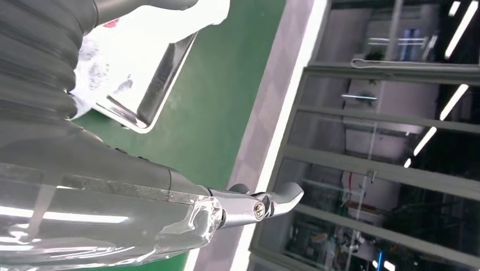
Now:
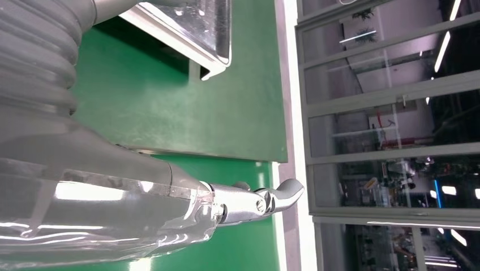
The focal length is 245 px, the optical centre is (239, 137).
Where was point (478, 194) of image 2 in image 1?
out of view
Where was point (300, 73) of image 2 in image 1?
[292, 111]
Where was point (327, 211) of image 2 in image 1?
[267, 253]
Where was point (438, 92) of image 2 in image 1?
[407, 181]
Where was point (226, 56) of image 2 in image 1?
[148, 121]
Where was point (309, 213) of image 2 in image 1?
[249, 249]
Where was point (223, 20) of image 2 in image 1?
[164, 78]
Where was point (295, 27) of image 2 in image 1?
[304, 68]
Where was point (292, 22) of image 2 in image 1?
[302, 63]
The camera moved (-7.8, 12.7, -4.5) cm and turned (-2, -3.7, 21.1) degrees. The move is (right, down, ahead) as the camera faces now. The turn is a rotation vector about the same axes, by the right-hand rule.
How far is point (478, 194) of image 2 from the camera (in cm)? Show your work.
In image 1: out of view, so can't triangulate
Depth ≈ 194.7 cm
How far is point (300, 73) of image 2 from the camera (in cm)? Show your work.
In image 1: (292, 111)
Lens distortion: small
Corrected for the turn = (292, 111) rotated by (2, 3.7, -21.1) degrees = (294, 81)
Disparity in y = 81 - 73 = 8 px, too small to triangulate
Depth ≈ 283.6 cm
